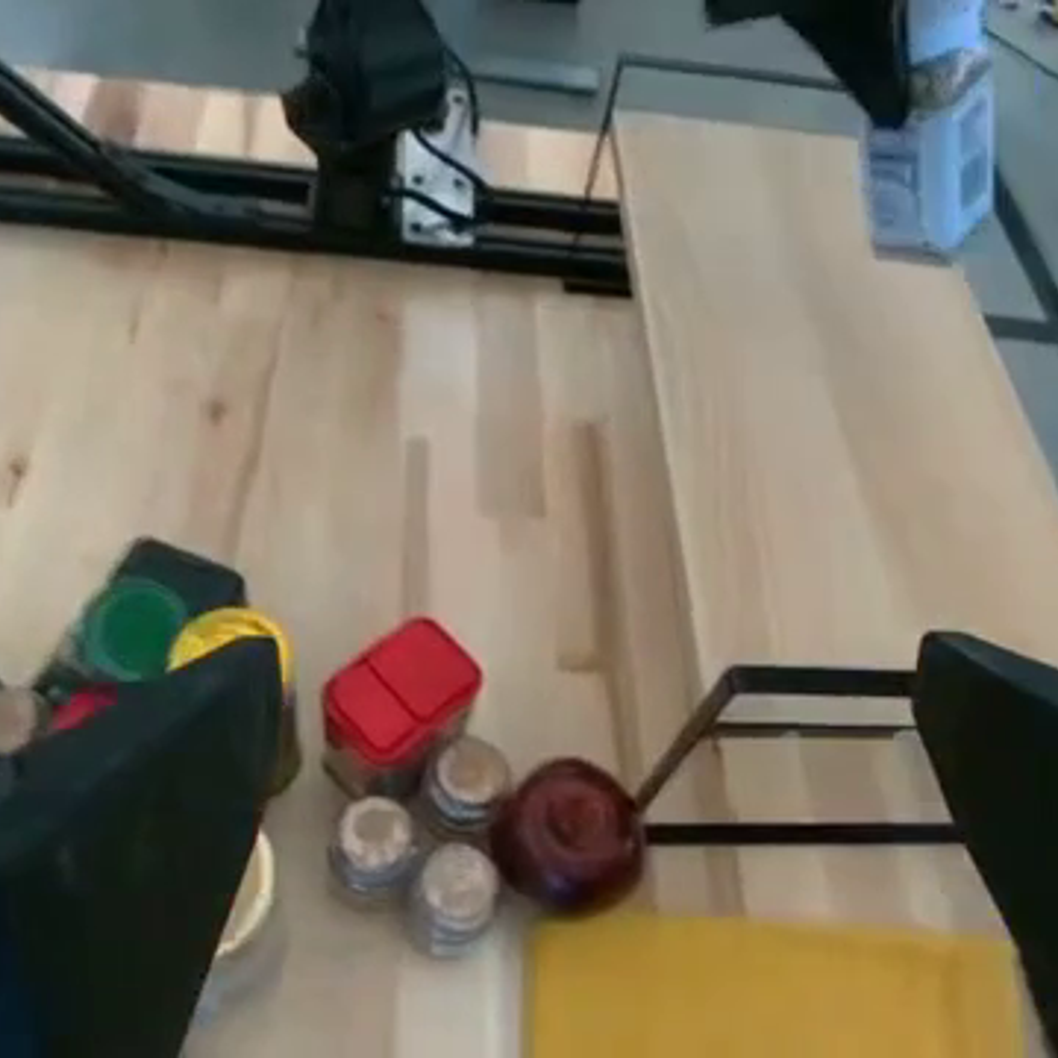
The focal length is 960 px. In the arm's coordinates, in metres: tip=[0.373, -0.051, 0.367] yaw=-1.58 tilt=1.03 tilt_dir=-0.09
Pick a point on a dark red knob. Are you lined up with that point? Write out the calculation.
Dark red knob: at (571, 833)
Spot straight below the gripper: below the picture
Gap right in the picture ~ 0.056 m
Gap up in the picture ~ 0.096 m
Picture right, in the arm's axes = (cos(yaw), sin(yaw)) = (cos(-1.58), sin(-1.58)) = (-0.009, -1.000)
Picture up, in the arm's axes = (-sin(yaw), cos(yaw)) = (1.000, -0.009)
Move = gap right * picture right + gap up * picture up = 0.056 * (-0.009, -1.000) + 0.096 * (1.000, -0.009) = (0.095, -0.057) m
New position = tip + move = (0.373, -0.051) + (0.095, -0.057) = (0.468, -0.108) m
Distance to move = sqrt(0.095**2 + (-0.057)**2) = 0.111 m
Lined up (within 0.02 m)? 0.111 >= 0.02, so no
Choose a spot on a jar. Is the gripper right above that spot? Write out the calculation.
Jar: at (930, 154)
Spot straight below the gripper: below the picture
Gap right in the picture ~ 0.172 m
Gap up in the picture ~ 0.309 m
Picture right, in the arm's axes = (cos(yaw), sin(yaw)) = (cos(-1.58), sin(-1.58)) = (-0.009, -1.000)
Picture up, in the arm's axes = (-sin(yaw), cos(yaw)) = (1.000, -0.009)
Move = gap right * picture right + gap up * picture up = 0.172 * (-0.009, -1.000) + 0.309 * (1.000, -0.009) = (0.307, -0.175) m
New position = tip + move = (0.373, -0.051) + (0.307, -0.175) = (0.680, -0.226) m
Distance to move = sqrt(0.307**2 + (-0.175)**2) = 0.353 m
Lined up (within 0.02 m)? 0.353 >= 0.02, so no
